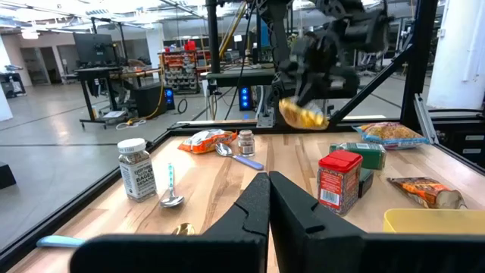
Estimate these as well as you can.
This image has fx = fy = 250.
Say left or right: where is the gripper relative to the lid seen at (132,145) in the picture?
Right
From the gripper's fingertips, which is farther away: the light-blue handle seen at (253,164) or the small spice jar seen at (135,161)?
The light-blue handle
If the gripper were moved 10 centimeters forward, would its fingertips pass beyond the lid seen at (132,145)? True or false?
False
